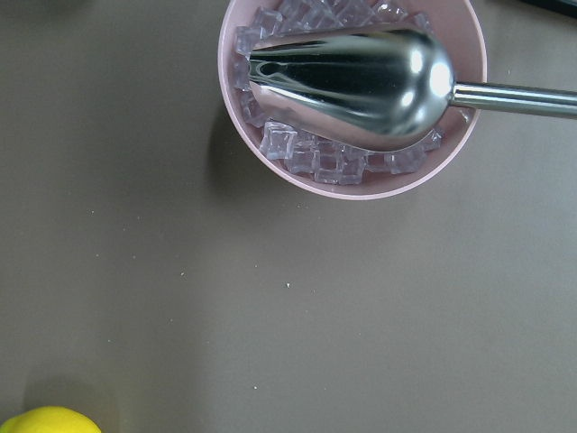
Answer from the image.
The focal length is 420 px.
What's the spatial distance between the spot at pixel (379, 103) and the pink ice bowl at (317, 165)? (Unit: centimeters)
~7.4 cm
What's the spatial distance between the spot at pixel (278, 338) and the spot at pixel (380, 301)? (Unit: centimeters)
~10.4 cm
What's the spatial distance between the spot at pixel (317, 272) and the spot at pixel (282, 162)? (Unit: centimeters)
~11.9 cm
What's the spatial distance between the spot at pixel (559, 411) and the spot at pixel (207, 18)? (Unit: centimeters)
~51.5 cm
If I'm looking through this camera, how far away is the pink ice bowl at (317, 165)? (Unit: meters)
Roughly 0.344 m.
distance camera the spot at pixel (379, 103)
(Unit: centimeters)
Around 29.4 cm.
